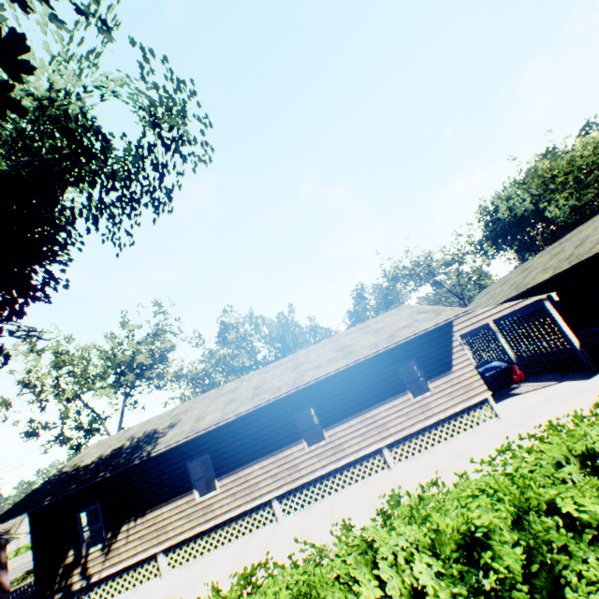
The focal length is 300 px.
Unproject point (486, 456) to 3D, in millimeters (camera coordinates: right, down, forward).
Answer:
(6010, 5046, 9641)

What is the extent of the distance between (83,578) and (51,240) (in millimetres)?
13374

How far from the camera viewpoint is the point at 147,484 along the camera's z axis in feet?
42.2

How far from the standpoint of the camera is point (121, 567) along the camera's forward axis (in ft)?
39.2

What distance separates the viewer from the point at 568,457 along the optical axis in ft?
10.5

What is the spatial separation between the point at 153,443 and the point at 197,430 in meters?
2.56

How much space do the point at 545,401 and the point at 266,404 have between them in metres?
11.6

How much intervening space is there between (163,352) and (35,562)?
21895 millimetres

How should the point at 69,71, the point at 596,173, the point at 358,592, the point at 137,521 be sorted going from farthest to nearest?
the point at 596,173 → the point at 137,521 → the point at 69,71 → the point at 358,592

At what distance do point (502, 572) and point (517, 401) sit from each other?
44.7ft

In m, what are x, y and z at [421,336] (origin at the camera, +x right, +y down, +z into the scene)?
(5.60, 1.70, 13.73)

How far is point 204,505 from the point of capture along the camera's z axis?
40.8 ft

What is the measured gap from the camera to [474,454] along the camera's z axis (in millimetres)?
10164

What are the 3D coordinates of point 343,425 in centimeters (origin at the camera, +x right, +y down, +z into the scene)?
(191, 542, 1290)

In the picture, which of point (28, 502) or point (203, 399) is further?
point (203, 399)

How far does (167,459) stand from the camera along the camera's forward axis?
1309 centimetres

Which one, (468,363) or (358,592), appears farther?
(468,363)

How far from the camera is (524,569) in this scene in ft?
9.50

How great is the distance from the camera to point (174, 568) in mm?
12352

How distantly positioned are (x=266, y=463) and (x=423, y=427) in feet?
22.4

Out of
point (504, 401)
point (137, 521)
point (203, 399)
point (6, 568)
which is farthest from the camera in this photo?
point (6, 568)

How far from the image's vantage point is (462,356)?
13.3 metres

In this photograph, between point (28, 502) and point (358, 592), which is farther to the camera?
point (28, 502)
